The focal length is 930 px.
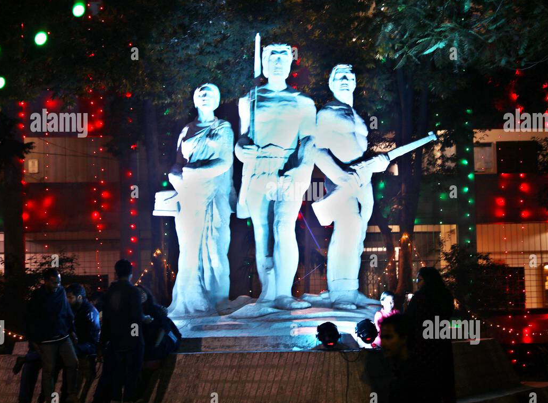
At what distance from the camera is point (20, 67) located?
57.0 feet

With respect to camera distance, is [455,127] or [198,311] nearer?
[198,311]

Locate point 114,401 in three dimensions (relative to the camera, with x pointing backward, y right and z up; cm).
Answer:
(-1033, -177, -223)

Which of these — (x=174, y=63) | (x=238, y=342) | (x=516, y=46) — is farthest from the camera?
(x=174, y=63)

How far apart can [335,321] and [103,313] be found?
10.8 ft

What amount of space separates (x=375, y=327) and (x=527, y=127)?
10.1 meters

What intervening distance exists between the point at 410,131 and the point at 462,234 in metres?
9.45

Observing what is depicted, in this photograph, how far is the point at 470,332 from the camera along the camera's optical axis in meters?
16.6

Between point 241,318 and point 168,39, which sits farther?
point 168,39

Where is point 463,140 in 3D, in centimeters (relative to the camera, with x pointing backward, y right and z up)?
(-2259, 464, 149)

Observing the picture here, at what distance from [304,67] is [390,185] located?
4.40 metres

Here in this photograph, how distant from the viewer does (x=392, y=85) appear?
20.8 meters

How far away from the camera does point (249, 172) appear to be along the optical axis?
13.3 meters

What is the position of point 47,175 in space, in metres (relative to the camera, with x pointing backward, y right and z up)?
(-30.24, -7.33, 0.84)

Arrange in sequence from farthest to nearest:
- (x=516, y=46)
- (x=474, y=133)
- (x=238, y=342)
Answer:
(x=474, y=133), (x=516, y=46), (x=238, y=342)

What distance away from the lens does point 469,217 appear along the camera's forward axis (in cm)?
2929

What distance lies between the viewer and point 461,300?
816 inches

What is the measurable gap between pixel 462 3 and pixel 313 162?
14.5ft

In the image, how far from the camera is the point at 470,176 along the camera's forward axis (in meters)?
29.0

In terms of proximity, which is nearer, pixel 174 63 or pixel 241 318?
pixel 241 318

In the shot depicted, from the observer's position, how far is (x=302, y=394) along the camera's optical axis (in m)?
10.4

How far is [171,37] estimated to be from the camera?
60.8ft

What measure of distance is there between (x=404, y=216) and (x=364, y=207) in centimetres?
718
